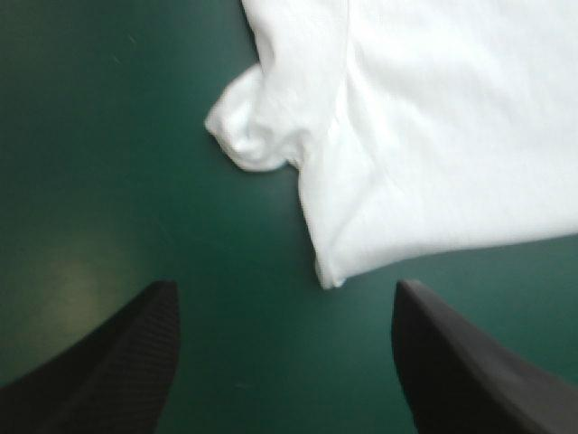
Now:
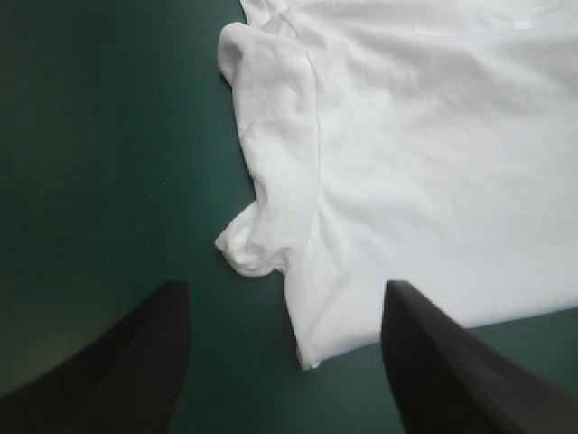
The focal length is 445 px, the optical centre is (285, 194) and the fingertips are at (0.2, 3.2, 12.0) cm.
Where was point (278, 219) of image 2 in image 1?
[291, 88]
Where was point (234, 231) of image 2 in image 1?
[230, 107]
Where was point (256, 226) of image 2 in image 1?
[261, 99]
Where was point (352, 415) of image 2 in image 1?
[384, 342]
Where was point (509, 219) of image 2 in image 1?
out of view
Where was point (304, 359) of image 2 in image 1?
[325, 275]
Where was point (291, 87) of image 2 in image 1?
out of view
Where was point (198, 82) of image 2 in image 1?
out of view
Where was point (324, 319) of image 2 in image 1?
[351, 226]
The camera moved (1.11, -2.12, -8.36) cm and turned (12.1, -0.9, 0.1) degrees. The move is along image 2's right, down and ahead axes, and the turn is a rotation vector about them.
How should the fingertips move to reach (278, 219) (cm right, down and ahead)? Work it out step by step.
Match in image 1: (291, 88)
Lens distortion: small
Without the rotation = (291, 88) rotated by (-12.1, 0.9, -0.1) degrees = (298, 184)
Parallax in y = 184 − 219 = -35 px
Pixels from centre = 184 − 194 = -10 px
Depth = (focal length × move down − pixels from centre × move ahead) / parallax = (445 × (-2.12) − (-10) × (-8.36)) / (-35) = (-943.4 − 83.6) / (-35) = -1027 / (-35) = 29.3 cm
Right of the camera = (x − centre x) × depth / focal length = (278 − 285) × 29.3 / 445 = -0.5 cm
Down from the camera = (y − centre y) × depth / focal length = (219 − 194) × 29.3 / 445 = 1.6 cm
Offset = (right, down, depth) − fingertips = (-0.5, 1.6, 29.3) − (0.2, 3.2, 12.0) = (-0.7, -1.6, 17.3) cm
Would the fingertips close on that exact spot? no
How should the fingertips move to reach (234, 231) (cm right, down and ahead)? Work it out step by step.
Match in image 1: (230, 107)
Lens distortion: small
Without the rotation = (230, 107) rotated by (-12.1, 0.9, -0.1) degrees = (238, 202)
Parallax in y = 202 − 231 = -29 px
Pixels from centre = 202 − 194 = 8 px
Depth = (focal length × move down − pixels from centre × move ahead) / parallax = (445 × (-2.12) − 8 × (-8.36)) / (-29) = (-943.4 − (-66.88)) / (-29) = -876.52 / (-29) = 30.2 cm
Right of the camera = (x − centre x) × depth / focal length = (234 − 285) × 30.2 / 445 = -3.5 cm
Down from the camera = (y − centre y) × depth / focal length = (231 − 194) × 30.2 / 445 = 2.5 cm
Offset = (right, down, depth) − fingertips = (-3.5, 2.5, 30.2) − (0.2, 3.2, 12.0) = (-3.7, -0.7, 18.2) cm
Would the fingertips close on that exact spot? no
